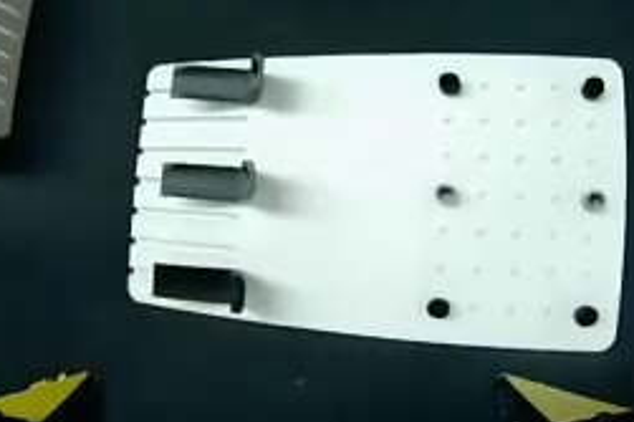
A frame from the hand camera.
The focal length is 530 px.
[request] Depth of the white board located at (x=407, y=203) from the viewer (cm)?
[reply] 28.5 centimeters
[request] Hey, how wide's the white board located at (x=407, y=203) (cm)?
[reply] 15.7 centimeters
